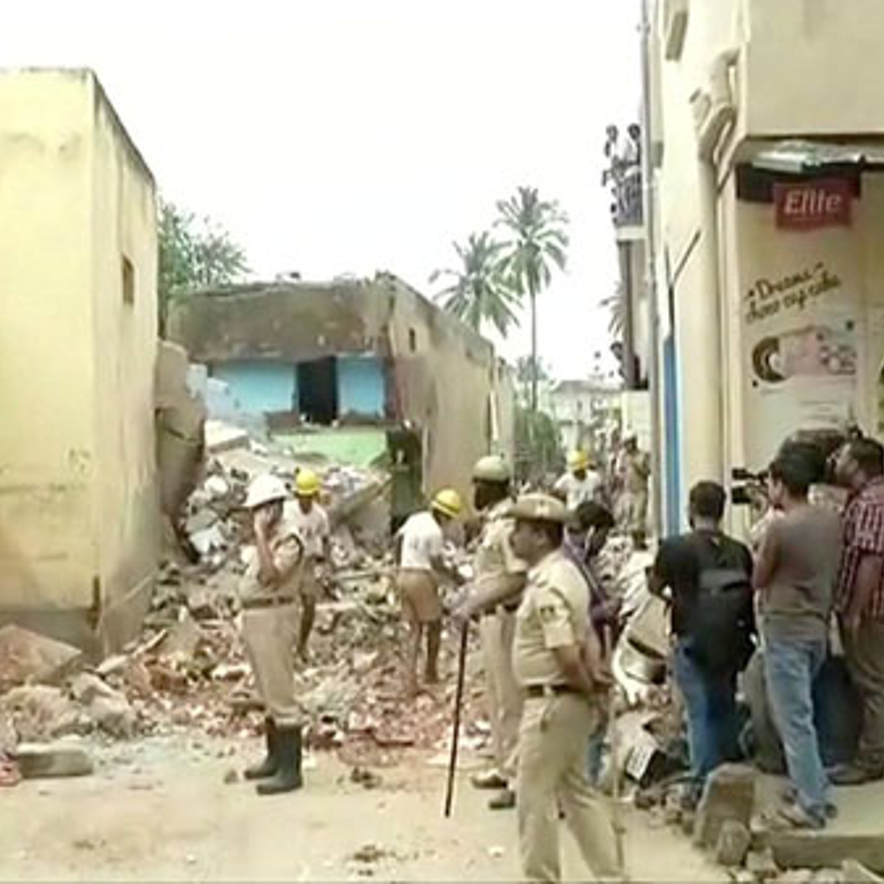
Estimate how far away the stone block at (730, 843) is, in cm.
741.4
